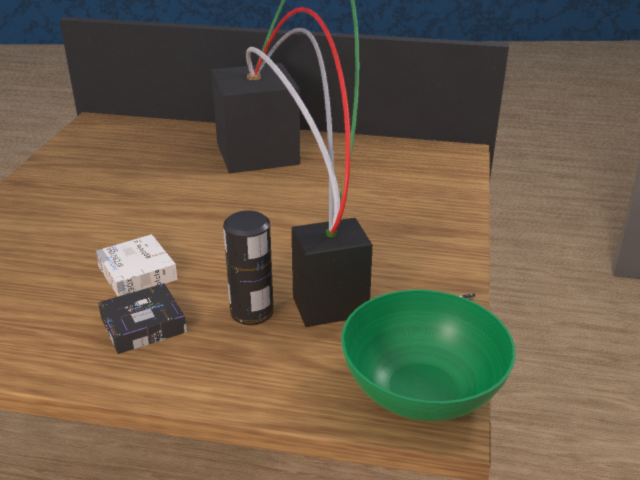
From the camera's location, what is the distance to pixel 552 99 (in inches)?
124.00

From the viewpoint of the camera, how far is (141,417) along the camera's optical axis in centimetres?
77.5

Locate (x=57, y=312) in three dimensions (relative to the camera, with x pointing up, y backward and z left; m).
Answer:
(-0.089, -0.911, 0.323)

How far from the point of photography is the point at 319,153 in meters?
1.29

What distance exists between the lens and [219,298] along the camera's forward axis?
93.6 cm

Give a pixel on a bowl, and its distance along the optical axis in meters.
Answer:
(427, 353), 0.837 meters

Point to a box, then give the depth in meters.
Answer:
(136, 265), 0.951 meters

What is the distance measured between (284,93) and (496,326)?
1.824 ft

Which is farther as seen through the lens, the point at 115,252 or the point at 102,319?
the point at 115,252

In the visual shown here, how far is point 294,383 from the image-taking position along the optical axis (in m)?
0.81

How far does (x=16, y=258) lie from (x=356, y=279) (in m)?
0.48

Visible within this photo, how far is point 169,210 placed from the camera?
3.677 feet

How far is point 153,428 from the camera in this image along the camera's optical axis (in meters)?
0.78

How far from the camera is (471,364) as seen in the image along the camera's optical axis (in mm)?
810

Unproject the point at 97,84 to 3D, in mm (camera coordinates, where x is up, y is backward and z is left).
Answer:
(294, -1400, 420)

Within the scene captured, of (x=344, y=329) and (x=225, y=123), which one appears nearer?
(x=344, y=329)

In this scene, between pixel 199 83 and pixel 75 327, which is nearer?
pixel 75 327

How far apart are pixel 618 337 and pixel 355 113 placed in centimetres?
125.0

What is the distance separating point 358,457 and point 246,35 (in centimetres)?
81.2
